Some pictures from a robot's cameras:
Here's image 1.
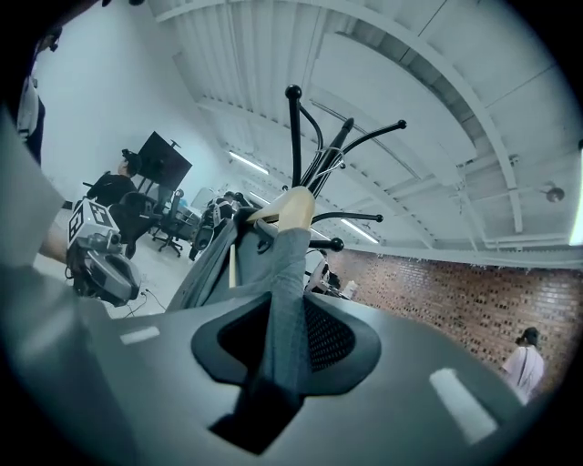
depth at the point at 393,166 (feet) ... 5
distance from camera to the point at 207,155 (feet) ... 10
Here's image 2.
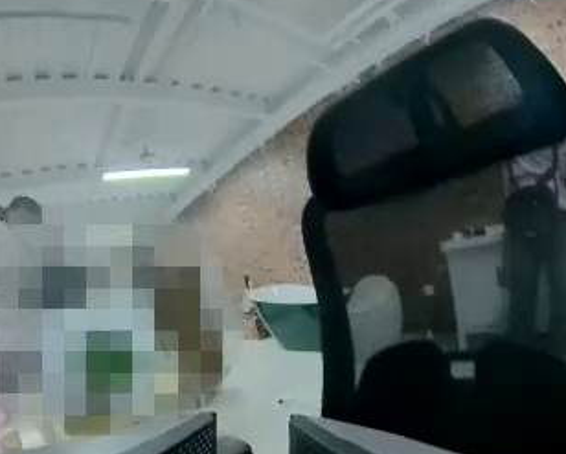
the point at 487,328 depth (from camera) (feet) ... 1
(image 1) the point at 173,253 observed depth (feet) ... 7
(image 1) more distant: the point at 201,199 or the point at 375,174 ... point at 201,199
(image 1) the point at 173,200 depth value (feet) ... 7
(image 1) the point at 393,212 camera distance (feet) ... 7
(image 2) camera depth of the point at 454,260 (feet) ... 1
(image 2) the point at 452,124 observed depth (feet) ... 1
